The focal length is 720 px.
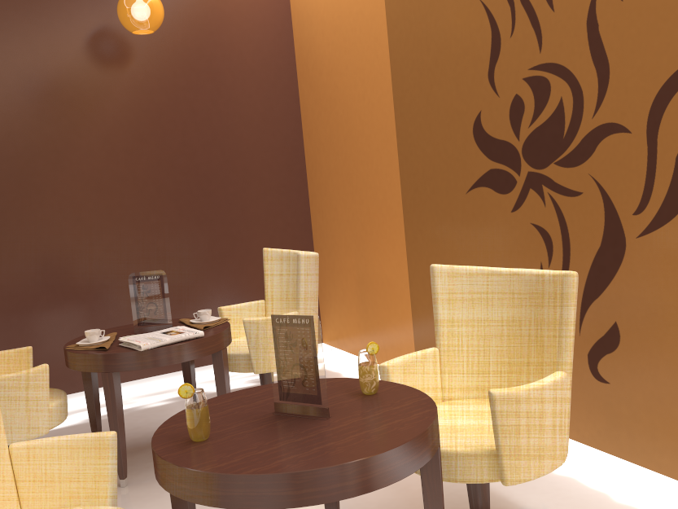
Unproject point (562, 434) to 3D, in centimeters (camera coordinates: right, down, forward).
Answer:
(76, 61, 246)

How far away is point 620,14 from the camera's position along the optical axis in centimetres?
281

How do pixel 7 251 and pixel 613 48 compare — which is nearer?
pixel 613 48

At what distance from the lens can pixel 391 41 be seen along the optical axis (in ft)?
14.5

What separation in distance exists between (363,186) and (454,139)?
3.84 ft

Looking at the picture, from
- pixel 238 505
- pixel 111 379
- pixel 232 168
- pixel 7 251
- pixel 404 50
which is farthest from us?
pixel 232 168

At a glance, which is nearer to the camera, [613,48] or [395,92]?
[613,48]

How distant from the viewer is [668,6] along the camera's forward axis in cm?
261

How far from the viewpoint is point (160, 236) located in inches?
212

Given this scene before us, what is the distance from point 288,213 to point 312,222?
0.71ft

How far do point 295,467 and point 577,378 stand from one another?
74.1 inches

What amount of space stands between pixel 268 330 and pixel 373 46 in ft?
9.34

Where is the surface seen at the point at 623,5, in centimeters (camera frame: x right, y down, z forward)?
(111, -97, 279)

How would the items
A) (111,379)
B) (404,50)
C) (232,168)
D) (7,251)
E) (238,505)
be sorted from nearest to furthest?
1. (238,505)
2. (111,379)
3. (404,50)
4. (7,251)
5. (232,168)

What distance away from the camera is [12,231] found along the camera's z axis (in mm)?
4897

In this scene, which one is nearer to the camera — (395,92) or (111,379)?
(111,379)

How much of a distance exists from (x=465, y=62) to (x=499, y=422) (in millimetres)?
2116

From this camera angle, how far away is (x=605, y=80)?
2.92 metres

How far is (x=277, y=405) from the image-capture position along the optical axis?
2.31 metres

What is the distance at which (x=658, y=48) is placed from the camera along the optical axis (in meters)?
2.67

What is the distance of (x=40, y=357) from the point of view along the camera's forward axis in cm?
502

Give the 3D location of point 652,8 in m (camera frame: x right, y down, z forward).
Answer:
(1.17, -0.92, 2.67)

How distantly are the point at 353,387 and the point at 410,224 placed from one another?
210 centimetres
